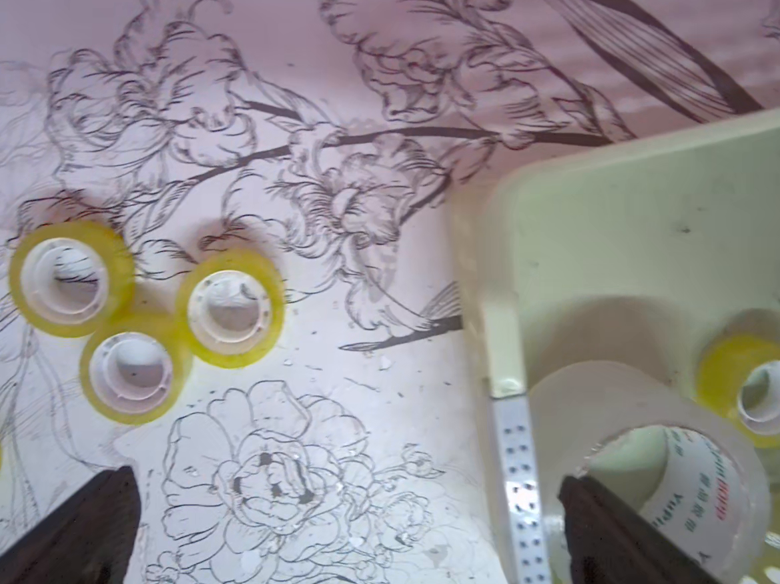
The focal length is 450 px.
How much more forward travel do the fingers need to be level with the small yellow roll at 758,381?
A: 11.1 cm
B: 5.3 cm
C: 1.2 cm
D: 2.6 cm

A

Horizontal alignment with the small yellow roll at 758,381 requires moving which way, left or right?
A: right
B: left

A

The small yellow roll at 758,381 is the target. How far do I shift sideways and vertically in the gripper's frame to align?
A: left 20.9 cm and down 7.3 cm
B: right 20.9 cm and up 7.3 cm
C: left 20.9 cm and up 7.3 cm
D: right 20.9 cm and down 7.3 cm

D

